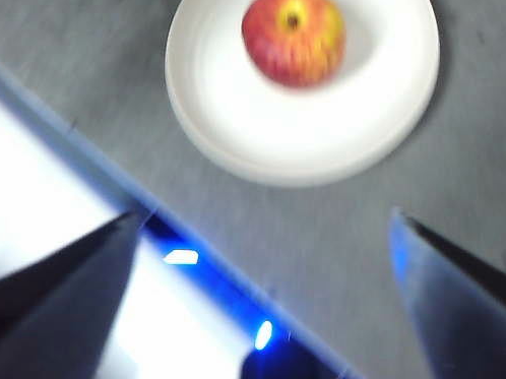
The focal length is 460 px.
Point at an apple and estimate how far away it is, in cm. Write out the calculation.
Pixel: (293, 27)
Endpoints: (250, 58), (340, 13)
Size in pixels = sqrt((340 - 250)**2 + (58 - 13)**2) = 101 px
Real size ~ 6.5 cm
Depth = focal length * real size / size in pixels = 460 * 6.5 / 101 = 29.6 cm
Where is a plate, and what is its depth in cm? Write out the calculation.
Pixel: (272, 134)
Endpoints: (166, 54), (438, 54)
Size in pixels = 438 - 166 = 272 px
Real size ~ 20.1 cm
Depth = focal length * real size / size in pixels = 460 * 20.1 / 272 = 34.0 cm
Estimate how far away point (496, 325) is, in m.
0.076
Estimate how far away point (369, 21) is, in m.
0.351
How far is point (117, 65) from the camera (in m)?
0.386
